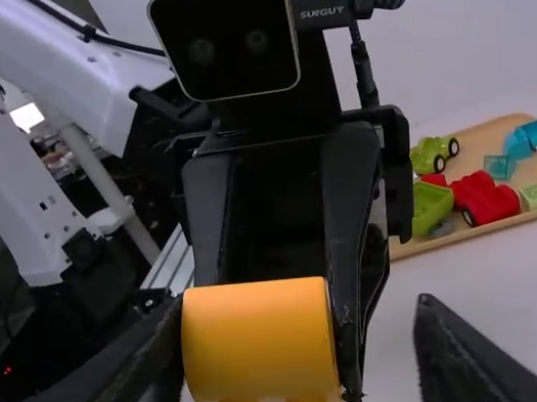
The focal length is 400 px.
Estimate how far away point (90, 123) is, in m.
0.258
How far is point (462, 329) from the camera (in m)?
0.073
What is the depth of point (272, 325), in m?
0.085
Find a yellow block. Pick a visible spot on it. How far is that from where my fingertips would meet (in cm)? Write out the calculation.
Where the fingertips would meet: at (301, 318), depth ~ 9.5 cm
Yellow block: at (258, 340), depth ~ 8.5 cm
Ahead = object depth - fingertip depth = 8.5 - 9.5 = -1.0 cm
Right of the fingertips ~ -0.9 cm
Down from the fingertips ~ 0.1 cm
Distance = sqrt(ahead**2 + right**2 + down**2) = sqrt((-1.0)**2 + (-0.9)**2 + 0.1**2) = 1.3 cm
